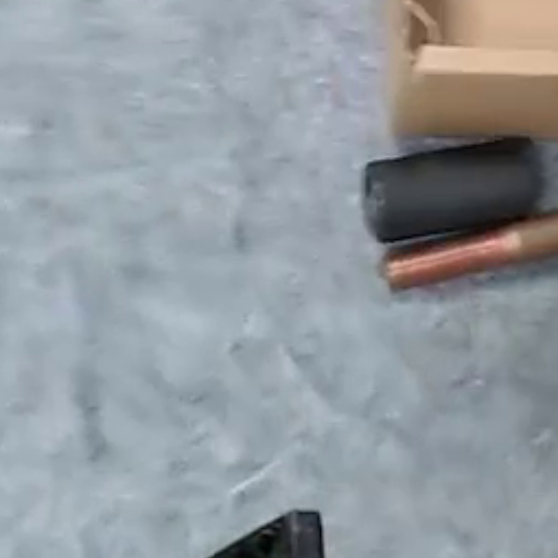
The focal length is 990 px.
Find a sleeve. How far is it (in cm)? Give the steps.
Position in the image: (454, 191)
Edge pixels: (363, 207), (544, 174)
Size in pixels = √((544 - 363)² + (207 - 174)²) = 184 px
Physical size ≈ 4.1 cm
Distance from the camera = focal length × physical size / size in pixels = 990 × 4.1 / 184 = 22.1 cm
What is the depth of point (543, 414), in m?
0.226
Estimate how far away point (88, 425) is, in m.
0.222
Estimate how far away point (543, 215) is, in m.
0.224
